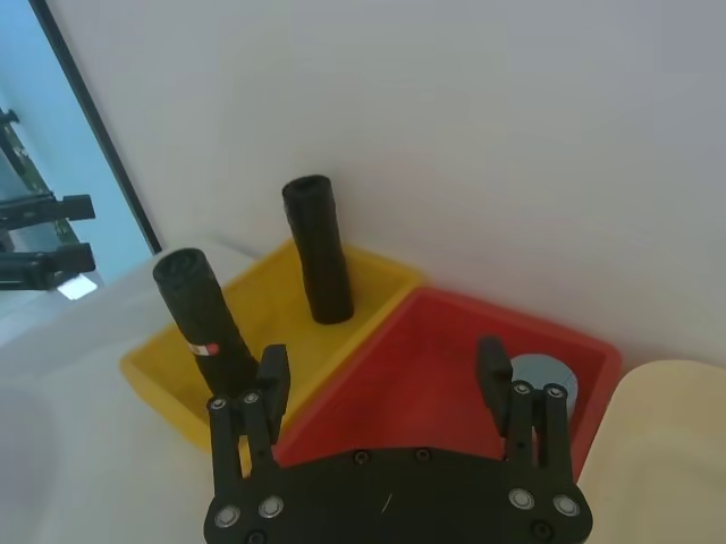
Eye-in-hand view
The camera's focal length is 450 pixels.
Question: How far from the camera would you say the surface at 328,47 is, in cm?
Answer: 37.3 centimetres

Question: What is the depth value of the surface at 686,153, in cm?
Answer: 25.2 centimetres

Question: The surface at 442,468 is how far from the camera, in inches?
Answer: 4.3 inches

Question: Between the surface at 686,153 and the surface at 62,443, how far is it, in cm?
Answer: 54.7 centimetres

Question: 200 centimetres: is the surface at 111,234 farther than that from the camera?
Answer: nope

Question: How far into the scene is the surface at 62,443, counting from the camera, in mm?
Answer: 416 millimetres

